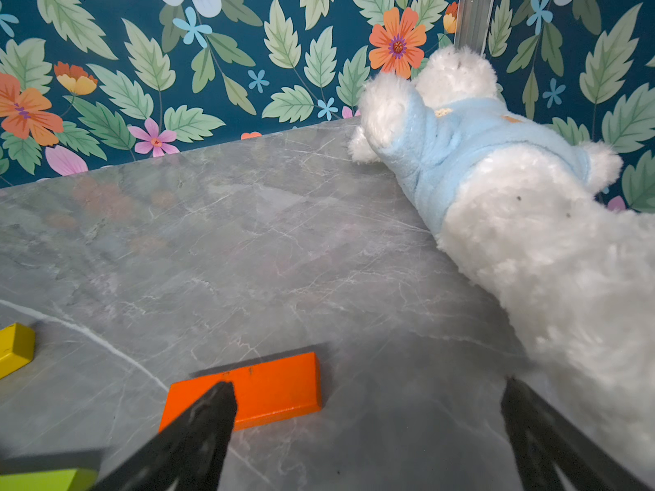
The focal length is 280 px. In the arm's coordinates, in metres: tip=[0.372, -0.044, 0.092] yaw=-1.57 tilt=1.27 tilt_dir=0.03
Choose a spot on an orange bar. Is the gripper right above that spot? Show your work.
Orange bar: at (276, 387)
Where the gripper would land: (373, 453)
Gap right in the image: about -0.056 m
Gap up in the image: about 0.028 m
Image right, in the arm's axes = (cos(yaw), sin(yaw)) = (cos(-1.57), sin(-1.57)) = (0.001, -1.000)
Image up, in the arm's axes = (-sin(yaw), cos(yaw)) = (1.000, 0.001)
Move = gap right * image right + gap up * image up = -0.056 * (0.001, -1.000) + 0.028 * (1.000, 0.001) = (0.028, 0.056) m
Target = tip + move = (0.372, -0.044) + (0.028, 0.056) = (0.400, 0.012) m
Distance to move = sqrt(0.028^2 + 0.056^2) = 0.063 m
Lined up (within 0.02 m)? 0.063 >= 0.02, so no
